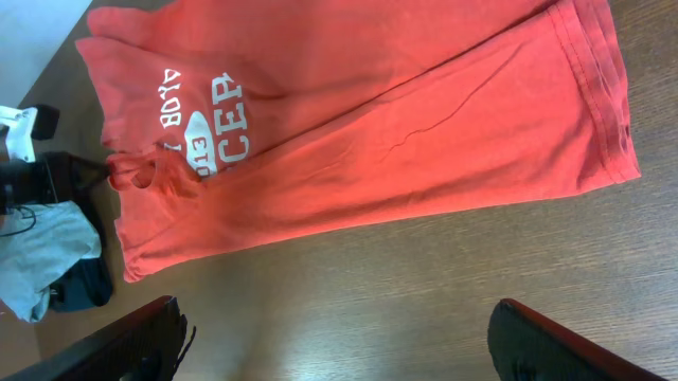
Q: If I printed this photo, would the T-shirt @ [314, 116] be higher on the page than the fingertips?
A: yes
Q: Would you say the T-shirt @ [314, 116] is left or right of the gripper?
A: left
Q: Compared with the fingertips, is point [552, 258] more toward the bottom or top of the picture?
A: top
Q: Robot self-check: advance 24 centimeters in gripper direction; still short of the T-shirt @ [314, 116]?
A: yes
